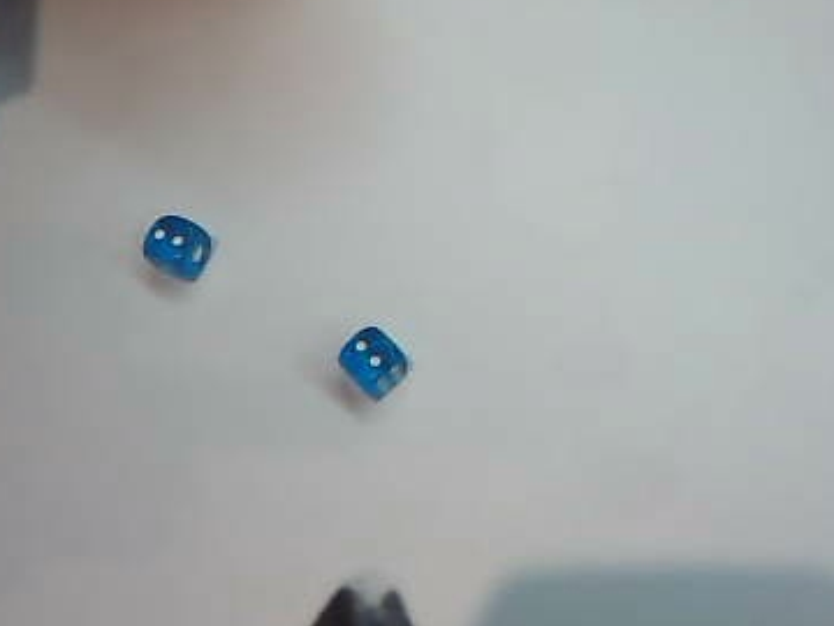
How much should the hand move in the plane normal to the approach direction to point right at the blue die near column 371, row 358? 0.6 inches left, 2.9 inches down
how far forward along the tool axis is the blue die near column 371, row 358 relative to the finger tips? about 4.6 inches
